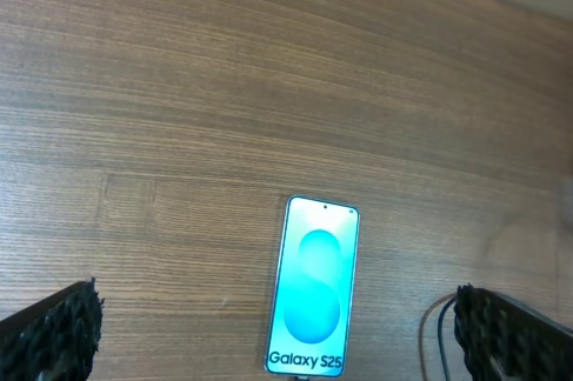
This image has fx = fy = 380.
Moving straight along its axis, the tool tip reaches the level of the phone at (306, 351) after 15 cm.
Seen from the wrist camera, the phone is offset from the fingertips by 2 cm to the right.
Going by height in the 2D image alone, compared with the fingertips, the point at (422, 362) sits lower.
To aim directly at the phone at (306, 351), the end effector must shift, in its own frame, down.
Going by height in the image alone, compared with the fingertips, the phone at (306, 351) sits lower.
